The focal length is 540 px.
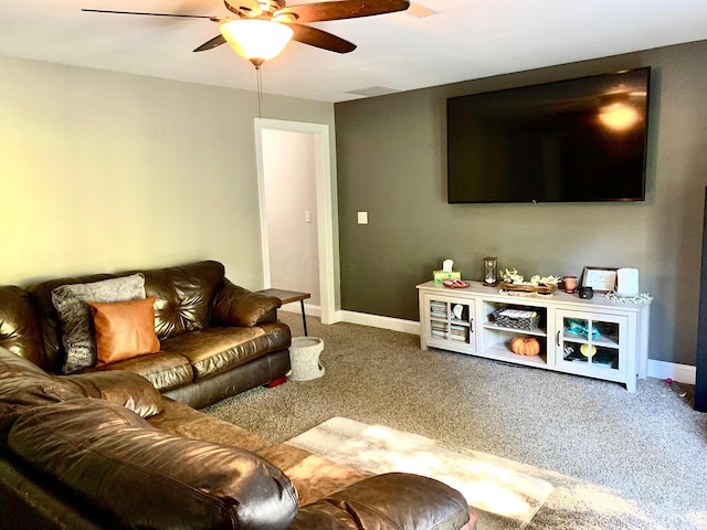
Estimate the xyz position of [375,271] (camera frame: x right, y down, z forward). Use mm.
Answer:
(223, 63, 5641)

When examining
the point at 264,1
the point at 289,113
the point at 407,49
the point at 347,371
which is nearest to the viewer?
the point at 264,1

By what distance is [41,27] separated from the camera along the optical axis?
286 centimetres

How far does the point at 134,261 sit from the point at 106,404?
9.59ft

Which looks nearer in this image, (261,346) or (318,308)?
(261,346)

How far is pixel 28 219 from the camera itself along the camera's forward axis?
3598mm

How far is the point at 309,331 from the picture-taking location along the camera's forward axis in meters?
5.55

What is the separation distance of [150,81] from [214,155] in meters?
0.76

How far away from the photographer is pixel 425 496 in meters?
1.39

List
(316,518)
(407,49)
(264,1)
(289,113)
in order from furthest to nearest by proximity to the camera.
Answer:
(289,113), (407,49), (264,1), (316,518)

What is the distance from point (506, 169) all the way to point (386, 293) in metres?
1.80

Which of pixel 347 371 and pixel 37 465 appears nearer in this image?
pixel 37 465

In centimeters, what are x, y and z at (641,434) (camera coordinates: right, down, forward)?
(163, 96, 309)

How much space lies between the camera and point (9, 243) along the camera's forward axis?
3.52 meters

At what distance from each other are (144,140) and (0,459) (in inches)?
129

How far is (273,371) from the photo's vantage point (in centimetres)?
392

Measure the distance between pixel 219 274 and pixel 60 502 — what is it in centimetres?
325

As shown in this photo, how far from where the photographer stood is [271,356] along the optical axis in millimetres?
3908

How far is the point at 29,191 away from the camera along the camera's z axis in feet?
11.8

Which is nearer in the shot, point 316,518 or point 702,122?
point 316,518

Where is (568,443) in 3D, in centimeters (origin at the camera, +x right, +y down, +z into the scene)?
(119, 99, 301)

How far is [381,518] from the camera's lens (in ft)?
4.15

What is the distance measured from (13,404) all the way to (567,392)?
3342mm
